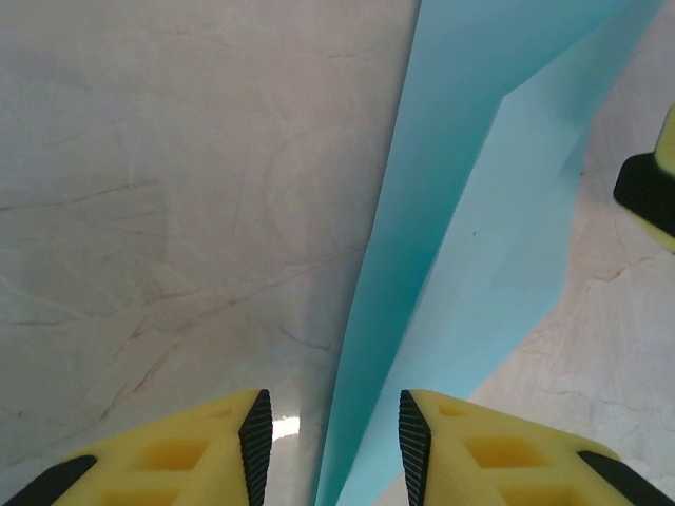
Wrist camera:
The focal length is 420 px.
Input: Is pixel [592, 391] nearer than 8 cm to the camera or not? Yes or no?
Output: No.
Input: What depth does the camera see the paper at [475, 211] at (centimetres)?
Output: 13.7 cm.
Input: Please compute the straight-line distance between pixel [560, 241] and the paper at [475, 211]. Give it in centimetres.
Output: 5.3 cm.
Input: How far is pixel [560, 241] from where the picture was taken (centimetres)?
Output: 16.5 cm.
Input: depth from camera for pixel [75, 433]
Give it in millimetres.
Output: 88 mm.
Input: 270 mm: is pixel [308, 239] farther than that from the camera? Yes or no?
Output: No.
